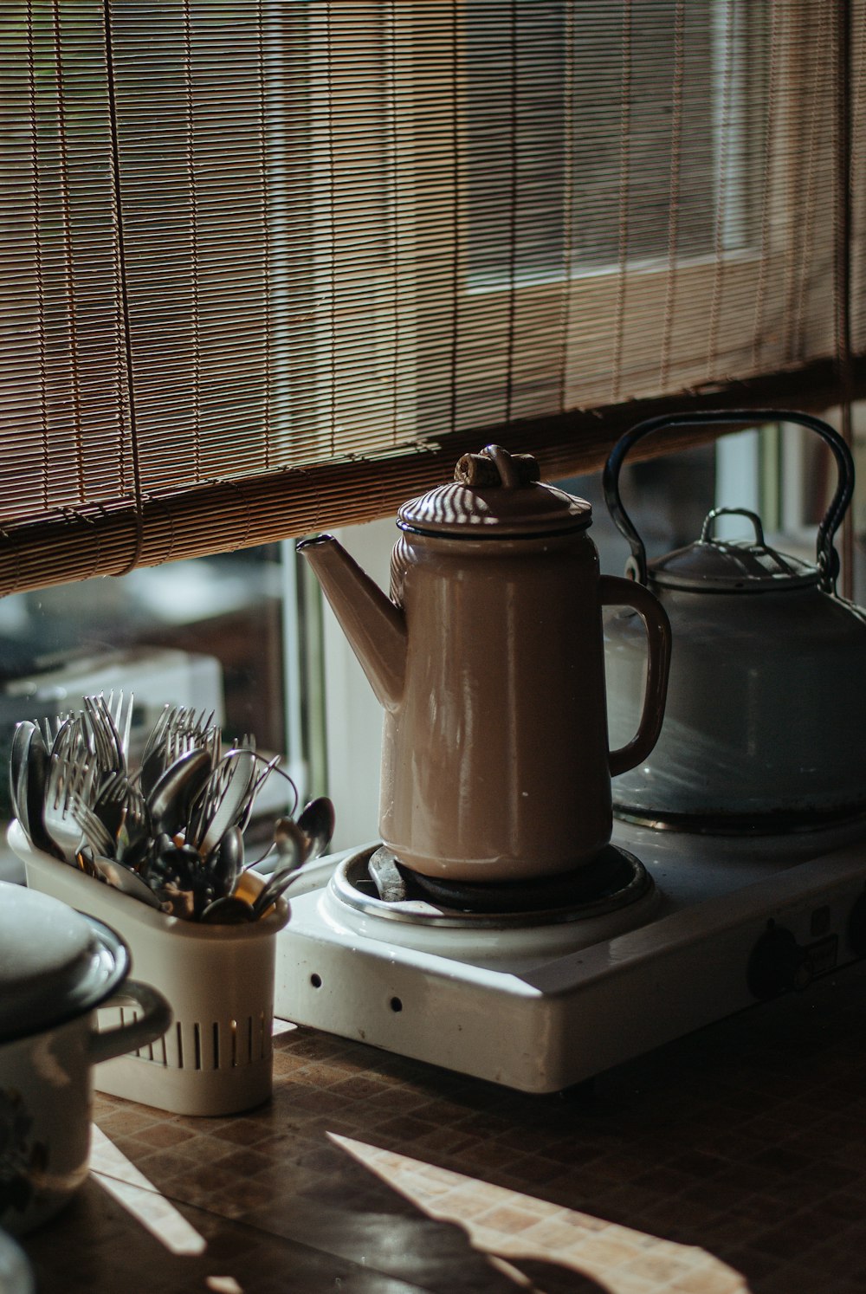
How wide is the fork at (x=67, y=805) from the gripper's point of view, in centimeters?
Approximately 2.1 cm

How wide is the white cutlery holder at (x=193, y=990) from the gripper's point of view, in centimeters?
Approximately 13.2 cm

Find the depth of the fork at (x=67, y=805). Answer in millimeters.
Approximately 1336 mm

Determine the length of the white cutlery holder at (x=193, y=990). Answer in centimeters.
Approximately 19.7 cm

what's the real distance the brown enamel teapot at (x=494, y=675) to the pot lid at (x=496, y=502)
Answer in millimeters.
Approximately 94 mm

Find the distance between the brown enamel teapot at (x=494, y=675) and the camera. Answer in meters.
Approximately 1.331 m

